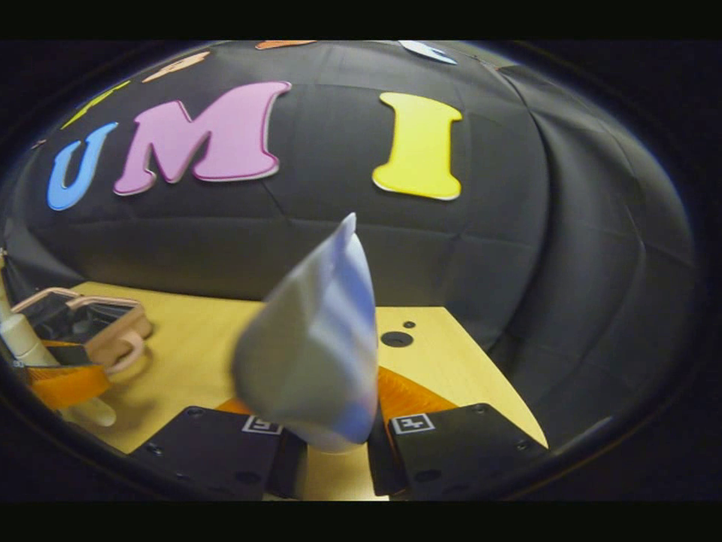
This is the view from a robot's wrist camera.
Input: From where the camera stands, is pixel [365, 135] or pixel [175, 394] closer? Tell me briefly.
Output: Pixel [175, 394].
Input: Give me the range from the camera to pixel [253, 144]. (Unit: cm) Tell me briefly.
Output: 28.2 centimetres.
Input: Checking: how far is pixel [301, 256] from pixel [175, 394] (cm)? Tell me briefly.
Output: Estimated: 32.9 centimetres.
Input: For the log: distance between pixel [286, 266] and pixel [442, 271] (cm)? Tell me briefly.
Output: Roughly 31.3 centimetres.
Input: Measure how far pixel [368, 197] and pixel [253, 144] are from each other. (Unit: cm) Tell me briefly.
Output: Somewhere around 22.3 centimetres.
Input: the depth at pixel [368, 197] (cm)? Tell me briefly.
Output: It's 36.4 centimetres away.
